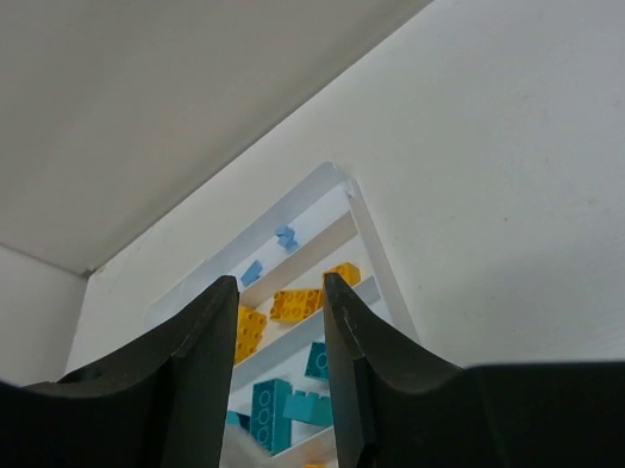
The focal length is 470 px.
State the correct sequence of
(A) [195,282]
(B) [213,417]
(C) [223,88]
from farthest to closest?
(C) [223,88] → (A) [195,282] → (B) [213,417]

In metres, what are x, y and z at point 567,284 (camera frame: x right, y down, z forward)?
(0.170, 0.033, 0.319)

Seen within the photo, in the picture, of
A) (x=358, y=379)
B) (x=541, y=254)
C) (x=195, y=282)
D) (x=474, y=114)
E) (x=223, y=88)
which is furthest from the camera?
(x=223, y=88)

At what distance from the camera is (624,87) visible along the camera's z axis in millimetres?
349

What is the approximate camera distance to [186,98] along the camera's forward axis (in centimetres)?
66.4

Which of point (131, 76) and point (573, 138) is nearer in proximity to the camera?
point (573, 138)

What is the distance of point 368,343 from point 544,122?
361 millimetres

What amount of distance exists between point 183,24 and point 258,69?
0.114 m

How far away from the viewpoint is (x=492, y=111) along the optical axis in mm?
423

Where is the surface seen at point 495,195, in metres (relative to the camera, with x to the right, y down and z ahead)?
(0.148, -0.031, 0.385)

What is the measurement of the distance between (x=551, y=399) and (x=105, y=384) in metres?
0.057

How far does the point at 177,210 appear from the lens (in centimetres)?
79.7

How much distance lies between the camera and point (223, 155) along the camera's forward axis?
758mm

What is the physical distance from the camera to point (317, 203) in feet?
1.768

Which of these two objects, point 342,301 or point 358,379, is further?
point 342,301

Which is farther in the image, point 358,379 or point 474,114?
point 474,114

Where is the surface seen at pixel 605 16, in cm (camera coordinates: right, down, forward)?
(23.9, -17.8, 38.4)

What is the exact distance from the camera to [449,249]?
0.394 metres

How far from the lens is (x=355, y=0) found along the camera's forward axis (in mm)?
569

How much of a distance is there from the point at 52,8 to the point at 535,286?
0.600 metres

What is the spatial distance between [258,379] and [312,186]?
0.697 feet

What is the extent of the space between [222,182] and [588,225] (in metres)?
0.523

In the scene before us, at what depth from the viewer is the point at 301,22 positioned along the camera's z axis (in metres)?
0.586
